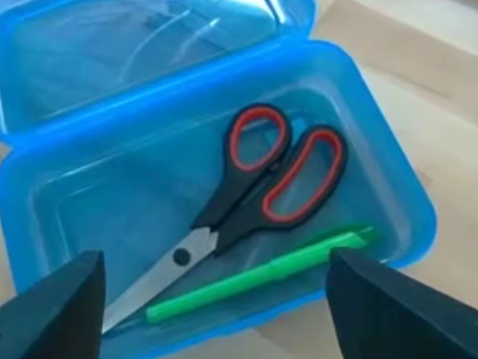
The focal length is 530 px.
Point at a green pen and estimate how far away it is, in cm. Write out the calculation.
Position in the image: (260, 274)
Edges: (148, 320), (373, 229)
Apparent size = sqrt((373 - 148)^2 + (320 - 229)^2) = 243 px
Actual size ≈ 13.4 cm
Depth = focal length * actual size / apparent size = 530 * 13.4 / 243 = 29.2 cm
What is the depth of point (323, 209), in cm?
30.3
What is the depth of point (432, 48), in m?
0.33
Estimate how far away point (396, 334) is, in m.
0.08
